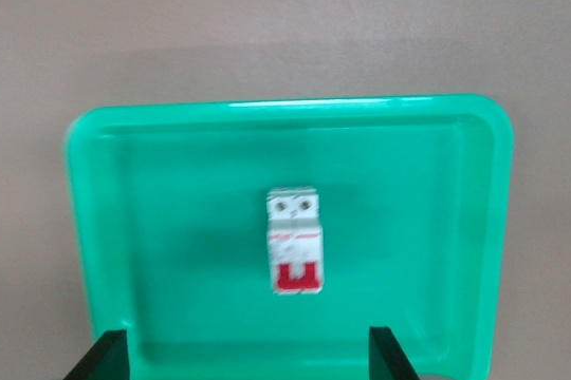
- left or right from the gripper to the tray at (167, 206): left
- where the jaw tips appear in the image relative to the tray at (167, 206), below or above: below
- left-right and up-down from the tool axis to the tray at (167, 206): left 0.078 m and up 0.022 m
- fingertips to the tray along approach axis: 0.183 m
